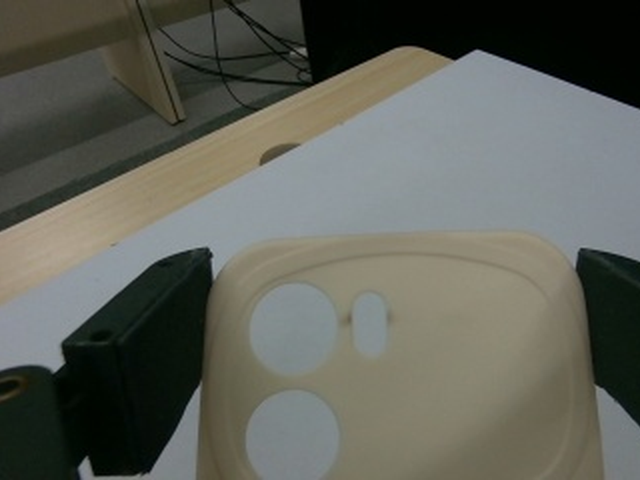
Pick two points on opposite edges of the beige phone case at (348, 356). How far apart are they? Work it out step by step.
Physical span ≈ 7.6 cm
Opposite edges: (205, 356), (589, 356)
Span in the image = 589 - 205 = 384 px
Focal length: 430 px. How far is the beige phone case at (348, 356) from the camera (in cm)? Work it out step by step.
Depth = focal length · physical span / span in the image = 430 · 7.6 / 384 = 8.5 cm
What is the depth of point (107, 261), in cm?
27.0
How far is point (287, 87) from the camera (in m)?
1.71
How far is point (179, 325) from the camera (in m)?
0.08
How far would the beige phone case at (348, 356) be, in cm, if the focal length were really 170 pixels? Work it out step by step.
Depth = focal length · physical span / span in the image = 170 · 7.6 / 384 = 3.4 cm
